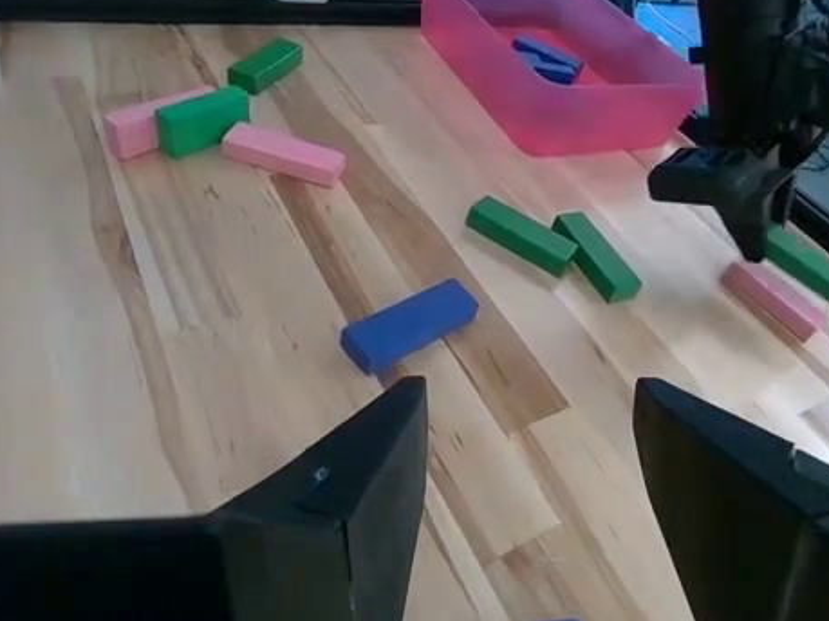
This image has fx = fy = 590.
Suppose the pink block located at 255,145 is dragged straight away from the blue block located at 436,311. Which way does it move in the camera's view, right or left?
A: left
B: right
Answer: A
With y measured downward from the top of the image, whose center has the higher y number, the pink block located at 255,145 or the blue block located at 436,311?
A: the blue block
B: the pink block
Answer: A
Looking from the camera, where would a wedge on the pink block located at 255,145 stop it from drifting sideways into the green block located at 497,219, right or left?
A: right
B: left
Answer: A
